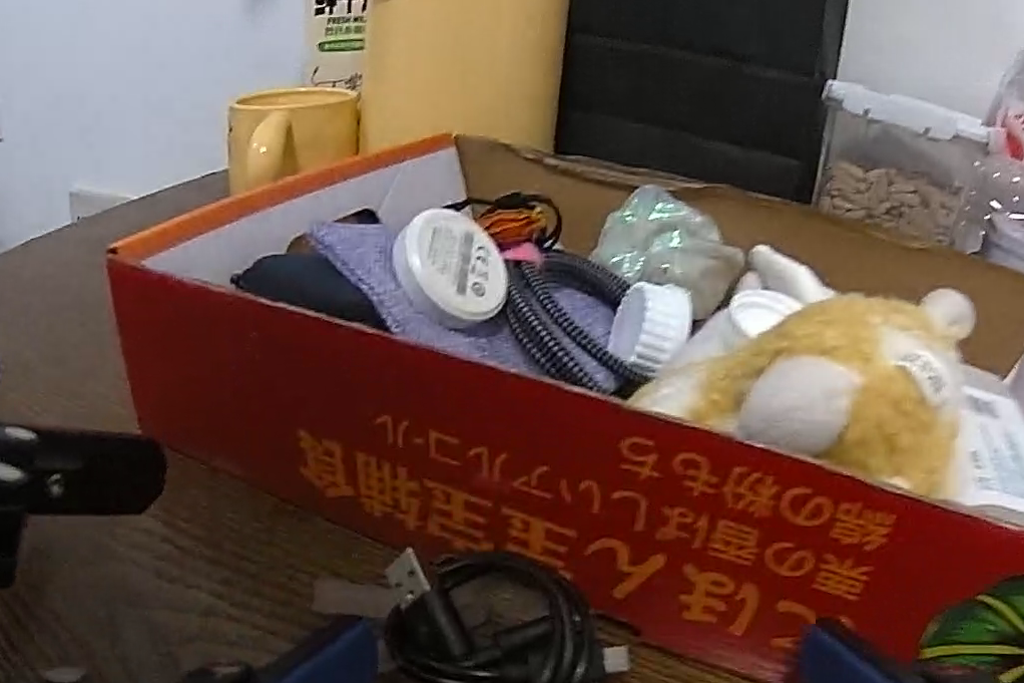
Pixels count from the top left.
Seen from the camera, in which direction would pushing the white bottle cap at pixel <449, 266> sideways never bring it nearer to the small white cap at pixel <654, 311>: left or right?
left
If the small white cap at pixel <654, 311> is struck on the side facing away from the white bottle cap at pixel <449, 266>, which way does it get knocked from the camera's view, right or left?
left
